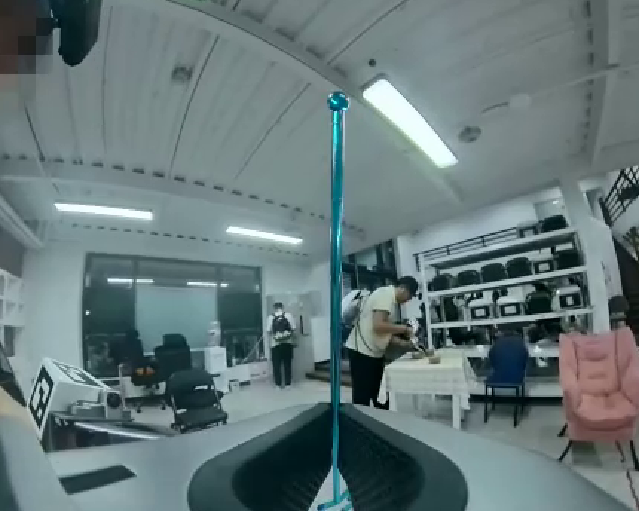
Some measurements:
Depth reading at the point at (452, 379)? ~1.27 m.
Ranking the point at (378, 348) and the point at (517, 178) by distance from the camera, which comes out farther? The point at (517, 178).
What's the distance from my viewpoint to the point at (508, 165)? ~2.25 m.
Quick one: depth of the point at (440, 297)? ~2.88 m.
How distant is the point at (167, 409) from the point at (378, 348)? ~3.21 m.
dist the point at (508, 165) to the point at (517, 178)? ~0.44 m.
